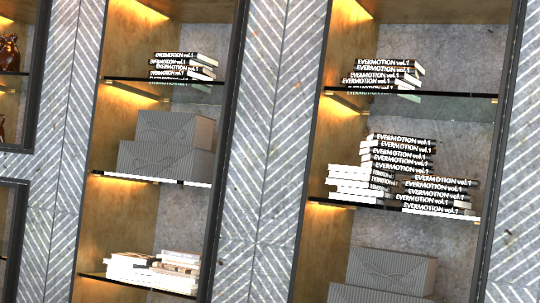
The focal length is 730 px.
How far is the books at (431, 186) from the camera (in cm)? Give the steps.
Edges: (401, 183), (468, 190)
True span ≈ 26.8 cm
Span in pixels = √((468 − 401)² + (190 − 183)²) = 67 px
Depth = focal length × true span / span in pixels = 730 × 26.8 / 67 = 292.0 cm
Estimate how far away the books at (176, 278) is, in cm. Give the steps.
Edges: (148, 275), (198, 281)
True span ≈ 23.0 cm
Span in pixels = √((198 − 148)² + (281 − 275)²) = 50 px
Depth = focal length × true span / span in pixels = 730 × 23.0 / 50 = 335.8 cm
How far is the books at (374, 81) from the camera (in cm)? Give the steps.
Edges: (341, 81), (415, 85)
True span ≈ 30.4 cm
Span in pixels = √((415 − 341)² + (85 − 81)²) = 74 px
Depth = focal length × true span / span in pixels = 730 × 30.4 / 74 = 299.9 cm
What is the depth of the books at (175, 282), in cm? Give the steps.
Edges: (147, 277), (197, 285)
True span ≈ 23.6 cm
Span in pixels = √((197 − 147)² + (285 − 277)²) = 51 px
Depth = focal length × true span / span in pixels = 730 × 23.6 / 51 = 337.8 cm
